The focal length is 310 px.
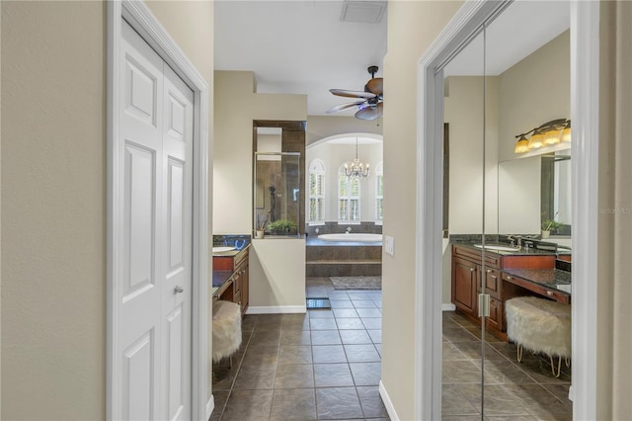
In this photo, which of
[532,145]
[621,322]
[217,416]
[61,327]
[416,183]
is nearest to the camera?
[621,322]

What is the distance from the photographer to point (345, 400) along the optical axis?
88.8 inches

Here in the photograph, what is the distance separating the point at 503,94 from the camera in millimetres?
1241

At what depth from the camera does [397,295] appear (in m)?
2.00

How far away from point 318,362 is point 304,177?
2.45 m

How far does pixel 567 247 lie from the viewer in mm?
846

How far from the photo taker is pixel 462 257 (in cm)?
150

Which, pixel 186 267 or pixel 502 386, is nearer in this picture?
pixel 502 386

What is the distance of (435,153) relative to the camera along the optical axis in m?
1.61

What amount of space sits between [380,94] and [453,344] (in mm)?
2998

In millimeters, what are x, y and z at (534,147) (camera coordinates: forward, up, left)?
(1068, 215, -749)

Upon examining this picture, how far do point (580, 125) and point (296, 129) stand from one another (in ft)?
12.9

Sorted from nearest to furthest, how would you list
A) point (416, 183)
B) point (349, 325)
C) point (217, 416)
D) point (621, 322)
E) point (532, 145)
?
point (621, 322), point (532, 145), point (416, 183), point (217, 416), point (349, 325)

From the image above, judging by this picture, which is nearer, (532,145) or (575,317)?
(575,317)

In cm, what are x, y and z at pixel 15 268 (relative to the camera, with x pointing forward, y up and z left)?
(68, -13, 65)

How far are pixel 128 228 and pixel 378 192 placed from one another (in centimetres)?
831

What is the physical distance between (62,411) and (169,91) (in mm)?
1369

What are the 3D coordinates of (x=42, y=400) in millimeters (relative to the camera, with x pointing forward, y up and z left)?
(743, -453, 650)

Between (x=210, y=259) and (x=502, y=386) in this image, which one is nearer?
(x=502, y=386)

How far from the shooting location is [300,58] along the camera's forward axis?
12.5ft

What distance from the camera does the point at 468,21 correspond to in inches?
47.5

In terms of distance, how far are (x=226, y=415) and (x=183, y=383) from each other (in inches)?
19.3

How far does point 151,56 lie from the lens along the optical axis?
139 centimetres
